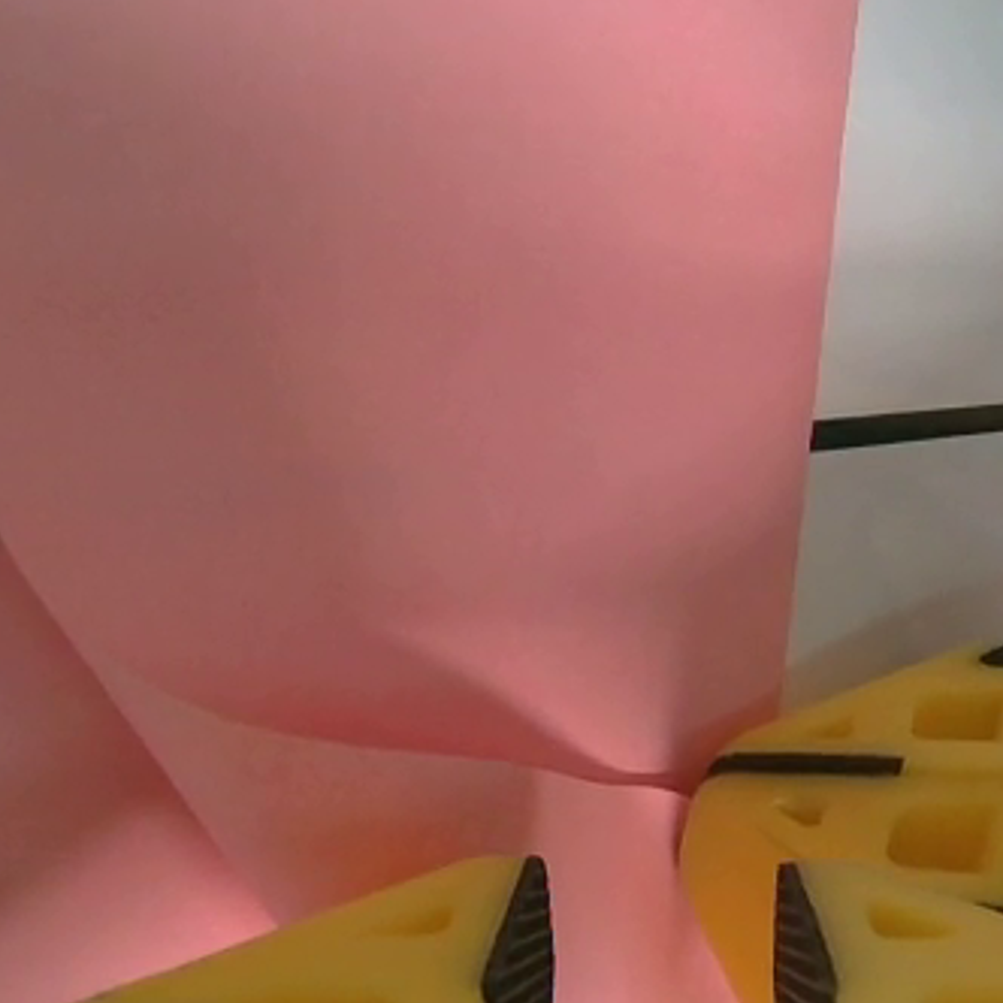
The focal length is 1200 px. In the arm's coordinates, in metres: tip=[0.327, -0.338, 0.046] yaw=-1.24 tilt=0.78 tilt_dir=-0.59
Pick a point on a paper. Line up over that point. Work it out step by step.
Paper: pixel (382, 291)
Going straight down, the gripper lands at: (443, 806)
Error right in the image ≈ -0.007 m
Error up in the image ≈ 0.052 m
Image right, in the arm's axes = (cos(yaw), sin(yaw)) = (cos(-1.24), sin(-1.24)) = (0.325, -0.946)
Image up, in the arm's axes = (-sin(yaw), cos(yaw)) = (0.946, 0.325)
Move = error right × image right + error up × image up = -0.007 × (0.325, -0.946) + 0.052 × (0.946, 0.325) = (0.047, 0.024) m
Target = tip + move = (0.327, -0.338) + (0.047, 0.024) = (0.374, -0.314) m
Distance to move = √(0.047² + 0.024²) = 0.053 m
Lined up before moving (within 0.02 m)? 0.053 ≥ 0.02, so no
